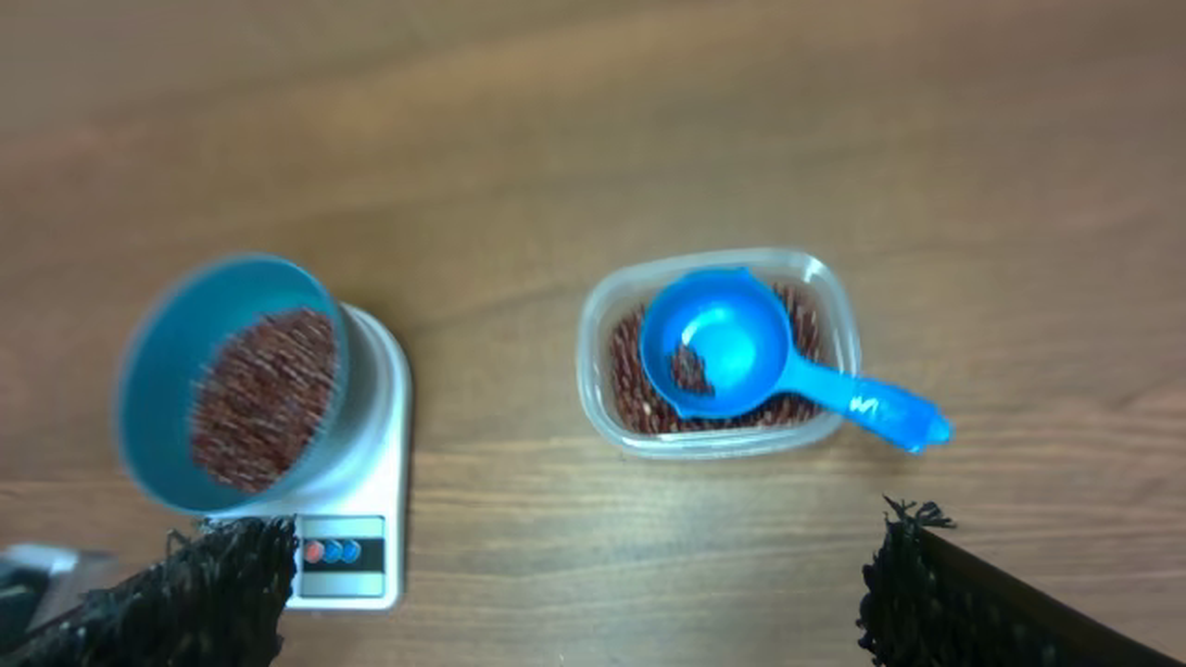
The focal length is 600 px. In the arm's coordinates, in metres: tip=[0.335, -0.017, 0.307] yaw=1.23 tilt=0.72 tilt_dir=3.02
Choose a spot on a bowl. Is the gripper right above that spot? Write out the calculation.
Bowl: at (252, 286)
Spot straight below the gripper: (680, 509)
Gap right in the image ≈ -0.291 m
Gap up in the image ≈ 0.148 m
Image right, in the arm's axes = (cos(yaw), sin(yaw)) = (cos(1.23), sin(1.23)) = (0.334, 0.942)
Image up, in the arm's axes = (-sin(yaw), cos(yaw)) = (-0.942, 0.334)
Move = gap right × image right + gap up × image up = -0.291 × (0.334, 0.942) + 0.148 × (-0.942, 0.334) = (-0.237, -0.225) m
Goal = tip + move = (0.335, -0.017) + (-0.237, -0.225) = (0.098, -0.242) m
Length of the move = √((-0.237)² + (-0.225)²) = 0.327 m
Lined up (within 0.02 m)? 0.327 ≥ 0.02, so no
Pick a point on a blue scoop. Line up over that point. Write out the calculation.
Blue scoop: at (718, 314)
Spot straight below the gripper: (680, 509)
Gap right in the image ≈ 0.030 m
Gap up in the image ≈ 0.124 m
Image right, in the arm's axes = (cos(yaw), sin(yaw)) = (cos(1.23), sin(1.23)) = (0.334, 0.942)
Image up, in the arm's axes = (-sin(yaw), cos(yaw)) = (-0.942, 0.334)
Move = gap right × image right + gap up × image up = 0.030 × (0.334, 0.942) + 0.124 × (-0.942, 0.334) = (-0.107, 0.070) m
Goal = tip + move = (0.335, -0.017) + (-0.107, 0.070) = (0.228, 0.053) m
Length of the move = √((-0.107)² + 0.070²) = 0.128 m
Lined up already (within 0.02 m)? 0.128 ≥ 0.02, so no
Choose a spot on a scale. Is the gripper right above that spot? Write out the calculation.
Scale: at (347, 506)
Spot straight below the gripper: (680, 509)
Gap right in the image ≈ -0.232 m
Gap up in the image ≈ -0.002 m
Image right, in the arm's axes = (cos(yaw), sin(yaw)) = (cos(1.23), sin(1.23)) = (0.334, 0.942)
Image up, in the arm's axes = (-sin(yaw), cos(yaw)) = (-0.942, 0.334)
Move = gap right × image right + gap up × image up = -0.232 × (0.334, 0.942) + (-0.002) × (-0.942, 0.334) = (-0.076, -0.219) m
Goal = tip + move = (0.335, -0.017) + (-0.076, -0.219) = (0.259, -0.236) m
Length of the move = √((-0.076)² + (-0.219)²) = 0.232 m
Lined up (within 0.02 m)? 0.232 ≥ 0.02, so no
